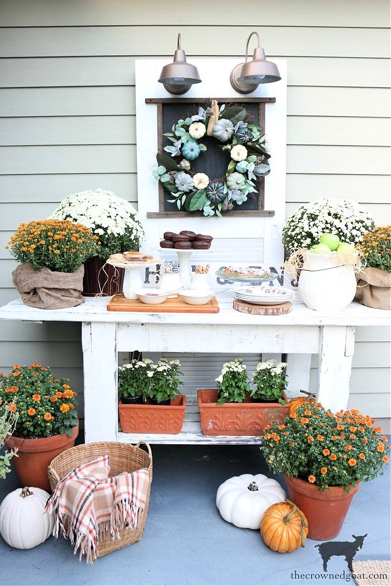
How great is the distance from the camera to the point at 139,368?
2793 millimetres

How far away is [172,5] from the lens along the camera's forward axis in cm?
301

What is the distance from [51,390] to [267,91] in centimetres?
228

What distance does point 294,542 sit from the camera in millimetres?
2189

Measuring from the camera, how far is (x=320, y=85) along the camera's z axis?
10.2 ft

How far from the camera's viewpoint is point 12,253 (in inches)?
104

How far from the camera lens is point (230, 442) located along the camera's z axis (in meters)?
2.64

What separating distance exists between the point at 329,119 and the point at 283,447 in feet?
7.08

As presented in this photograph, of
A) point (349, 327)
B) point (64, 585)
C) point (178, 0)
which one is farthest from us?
point (178, 0)

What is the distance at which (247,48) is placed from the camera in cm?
295

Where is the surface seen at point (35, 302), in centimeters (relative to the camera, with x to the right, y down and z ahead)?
(-89, 5, 262)

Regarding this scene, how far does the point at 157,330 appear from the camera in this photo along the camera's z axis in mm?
2555

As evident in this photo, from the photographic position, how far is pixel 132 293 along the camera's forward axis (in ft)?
8.82

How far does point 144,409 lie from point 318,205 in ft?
5.28

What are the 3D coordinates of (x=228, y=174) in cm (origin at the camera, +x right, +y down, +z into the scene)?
(21, -76, 305)

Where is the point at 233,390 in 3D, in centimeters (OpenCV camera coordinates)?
(22, 55, 267)

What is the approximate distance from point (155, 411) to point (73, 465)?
51 centimetres

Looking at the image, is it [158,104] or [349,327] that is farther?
[158,104]

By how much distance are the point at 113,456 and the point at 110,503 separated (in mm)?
391

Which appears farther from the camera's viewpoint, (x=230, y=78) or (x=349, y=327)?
(x=230, y=78)

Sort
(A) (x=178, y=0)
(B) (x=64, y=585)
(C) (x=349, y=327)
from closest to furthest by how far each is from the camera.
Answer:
(B) (x=64, y=585), (C) (x=349, y=327), (A) (x=178, y=0)

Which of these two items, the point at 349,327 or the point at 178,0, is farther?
the point at 178,0

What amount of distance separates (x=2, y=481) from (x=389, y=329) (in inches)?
108
